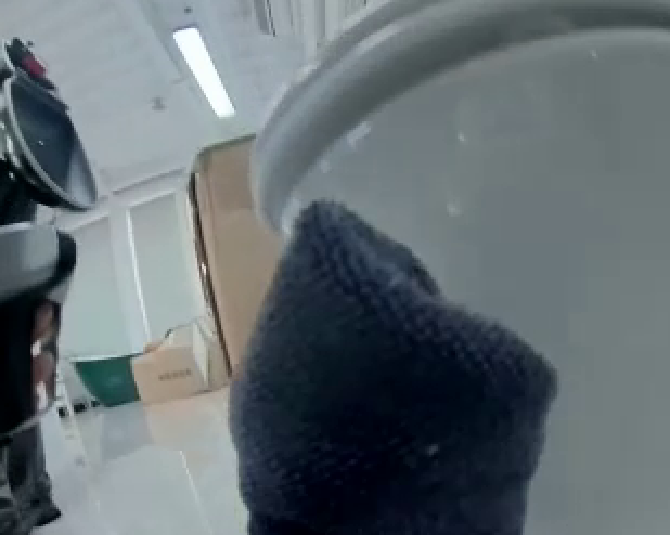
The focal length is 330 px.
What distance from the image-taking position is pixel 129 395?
3.220m

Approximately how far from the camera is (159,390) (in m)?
2.680

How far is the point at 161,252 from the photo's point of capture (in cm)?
414.7

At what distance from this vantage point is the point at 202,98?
3.194 meters

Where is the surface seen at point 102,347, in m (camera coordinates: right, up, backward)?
(-2.946, -0.817, -3.736)

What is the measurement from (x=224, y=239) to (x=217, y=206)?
0.173 ft

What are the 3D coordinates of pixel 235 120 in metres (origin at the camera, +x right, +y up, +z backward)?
(-1.110, 1.665, -3.752)

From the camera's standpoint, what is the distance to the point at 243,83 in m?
3.246

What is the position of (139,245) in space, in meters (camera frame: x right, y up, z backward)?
(-2.493, 0.383, -4.148)

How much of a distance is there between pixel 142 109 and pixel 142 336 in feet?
8.284

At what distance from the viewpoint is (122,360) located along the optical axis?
3.266m

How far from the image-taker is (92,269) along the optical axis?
3.976 m

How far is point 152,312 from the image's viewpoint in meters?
3.971

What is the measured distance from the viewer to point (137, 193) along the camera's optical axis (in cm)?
423.8
